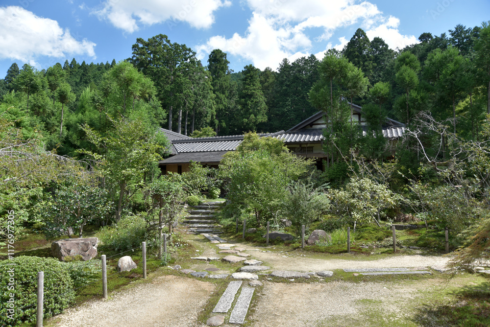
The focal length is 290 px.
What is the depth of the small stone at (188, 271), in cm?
687.1
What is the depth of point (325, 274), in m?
6.414
